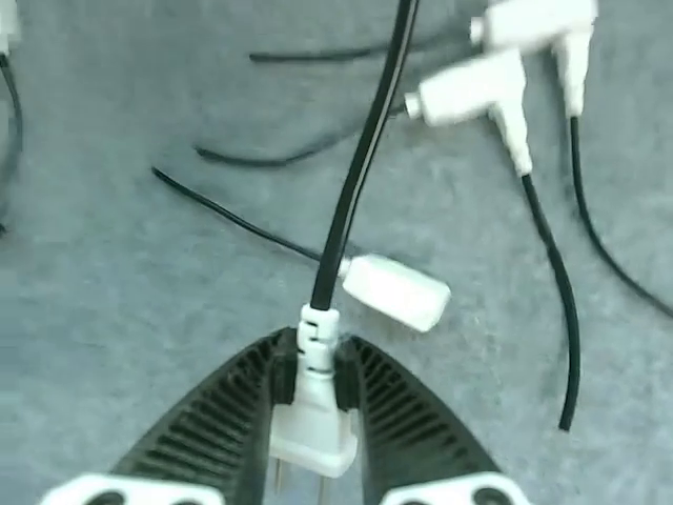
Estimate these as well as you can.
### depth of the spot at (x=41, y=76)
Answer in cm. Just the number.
29.8

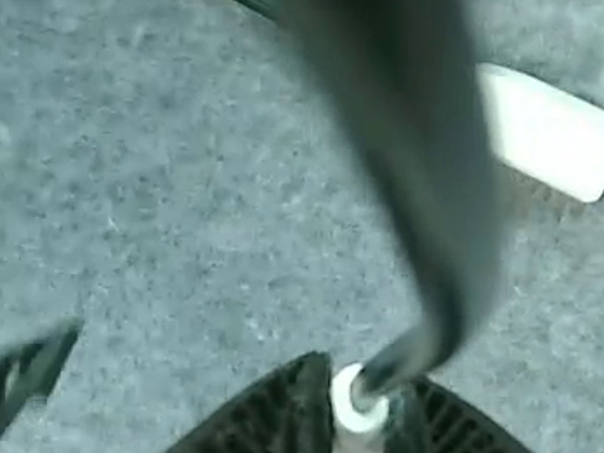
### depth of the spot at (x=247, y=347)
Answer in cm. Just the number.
26.1

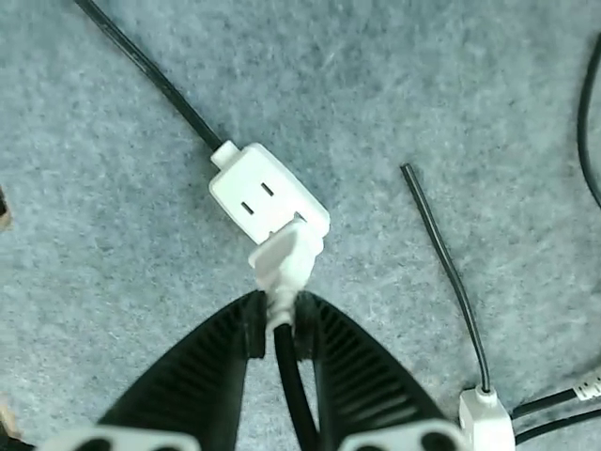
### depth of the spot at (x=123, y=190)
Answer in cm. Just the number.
18.7

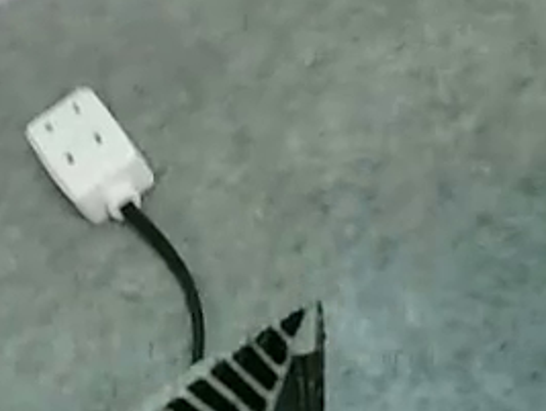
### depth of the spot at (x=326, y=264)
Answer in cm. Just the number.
27.1

